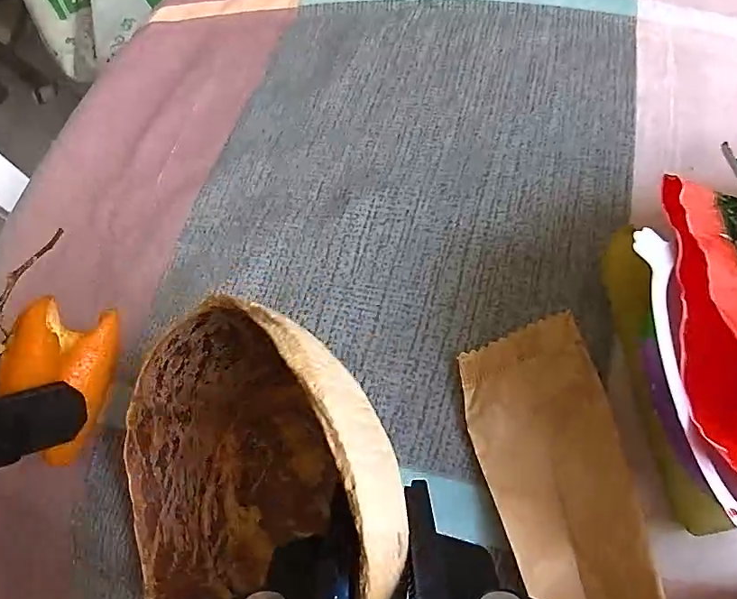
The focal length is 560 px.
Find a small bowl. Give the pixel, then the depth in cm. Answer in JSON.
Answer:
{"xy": [705, 455], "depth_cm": 9.0}

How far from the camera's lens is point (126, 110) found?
251 millimetres

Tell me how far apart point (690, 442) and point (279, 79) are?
209mm

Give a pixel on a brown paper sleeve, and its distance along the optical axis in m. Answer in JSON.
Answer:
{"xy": [555, 448], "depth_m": 0.135}

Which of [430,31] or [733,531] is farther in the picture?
[430,31]

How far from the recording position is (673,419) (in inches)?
3.81

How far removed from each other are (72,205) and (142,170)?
0.041 m

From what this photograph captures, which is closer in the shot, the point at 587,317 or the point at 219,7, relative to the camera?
the point at 587,317

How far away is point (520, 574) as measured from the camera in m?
0.126

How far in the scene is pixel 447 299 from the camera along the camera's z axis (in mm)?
165

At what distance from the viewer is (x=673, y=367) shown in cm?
9.7

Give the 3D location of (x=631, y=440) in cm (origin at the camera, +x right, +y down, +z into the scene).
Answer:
(7.1, 3.7, 13.4)

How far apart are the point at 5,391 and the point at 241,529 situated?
0.267 feet

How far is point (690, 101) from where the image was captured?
17.3cm

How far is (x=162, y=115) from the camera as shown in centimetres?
24.0

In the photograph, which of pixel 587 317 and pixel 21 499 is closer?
pixel 587 317

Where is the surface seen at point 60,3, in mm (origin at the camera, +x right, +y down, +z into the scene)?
(-525, -527, 750)

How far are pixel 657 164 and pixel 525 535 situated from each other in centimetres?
12.7

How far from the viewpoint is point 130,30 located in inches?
29.52
